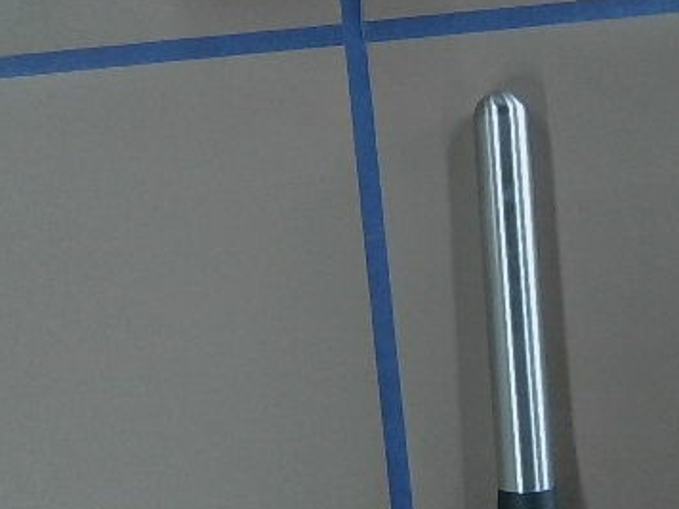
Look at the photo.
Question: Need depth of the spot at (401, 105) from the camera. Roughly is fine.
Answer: 40 cm.

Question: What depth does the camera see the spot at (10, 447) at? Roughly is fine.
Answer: 41 cm.

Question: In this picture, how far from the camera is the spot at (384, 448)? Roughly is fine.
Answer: 40 cm.

